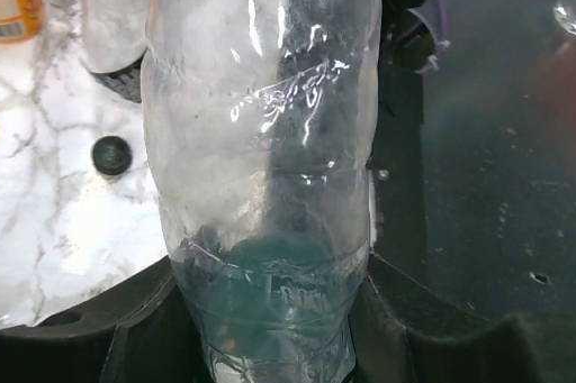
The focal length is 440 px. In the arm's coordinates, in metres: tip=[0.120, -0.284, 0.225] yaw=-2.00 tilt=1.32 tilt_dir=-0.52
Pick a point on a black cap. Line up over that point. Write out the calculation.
Black cap: pixel (109, 152)
Going straight down, the gripper lands at: (200, 317)
Gap right in the picture ≈ -0.082 m
Gap up in the picture ≈ 0.119 m
Picture right, in the arm's axes = (cos(yaw), sin(yaw)) = (cos(-2.00), sin(-2.00)) = (-0.416, -0.909)
Picture up, in the arm's axes = (-sin(yaw), cos(yaw)) = (0.909, -0.416)
Move = gap right × picture right + gap up × picture up = -0.082 × (-0.416, -0.909) + 0.119 × (0.909, -0.416) = (0.142, 0.025) m
New position = tip + move = (0.120, -0.284) + (0.142, 0.025) = (0.262, -0.259) m
Distance to move = √(0.142² + 0.025²) = 0.144 m
Lined up before moving (within 0.02 m)? 0.144 ≥ 0.02, so no
